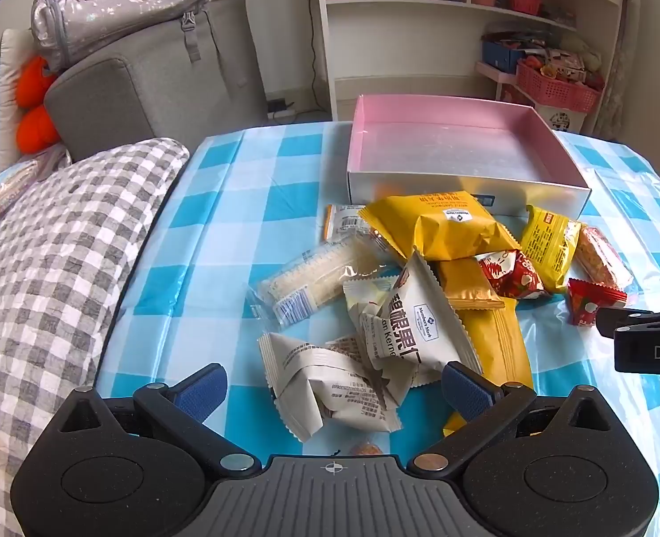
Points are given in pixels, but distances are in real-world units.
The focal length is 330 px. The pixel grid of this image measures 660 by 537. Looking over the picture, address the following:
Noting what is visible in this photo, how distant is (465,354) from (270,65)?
120.7cm

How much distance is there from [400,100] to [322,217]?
207 mm

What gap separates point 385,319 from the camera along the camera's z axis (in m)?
0.171

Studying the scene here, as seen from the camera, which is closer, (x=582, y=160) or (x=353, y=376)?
(x=353, y=376)

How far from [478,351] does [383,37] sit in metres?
1.255

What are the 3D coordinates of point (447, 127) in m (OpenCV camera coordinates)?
(0.159, -0.194, 0.403)

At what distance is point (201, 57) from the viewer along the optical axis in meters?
0.516

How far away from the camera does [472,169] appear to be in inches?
13.39

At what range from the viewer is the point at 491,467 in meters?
0.052

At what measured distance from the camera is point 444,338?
16.7cm

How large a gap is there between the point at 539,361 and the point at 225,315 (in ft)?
0.801

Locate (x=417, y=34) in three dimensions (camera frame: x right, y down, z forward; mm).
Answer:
(325, -895, 1003)

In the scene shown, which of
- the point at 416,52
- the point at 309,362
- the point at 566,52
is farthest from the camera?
the point at 416,52

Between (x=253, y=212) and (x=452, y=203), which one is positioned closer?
(x=452, y=203)

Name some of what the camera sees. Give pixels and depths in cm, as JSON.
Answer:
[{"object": "grey checked cushion", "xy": [55, 254], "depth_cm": 23.0}, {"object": "grey sofa", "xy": [157, 89], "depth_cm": 38.8}, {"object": "crumpled white packet", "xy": [330, 389], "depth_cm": 16.8}, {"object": "white triangular packet", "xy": [416, 329], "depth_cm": 16.8}]

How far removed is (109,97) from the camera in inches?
13.47

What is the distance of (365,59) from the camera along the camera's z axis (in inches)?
43.10

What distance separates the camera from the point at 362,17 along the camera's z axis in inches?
37.44
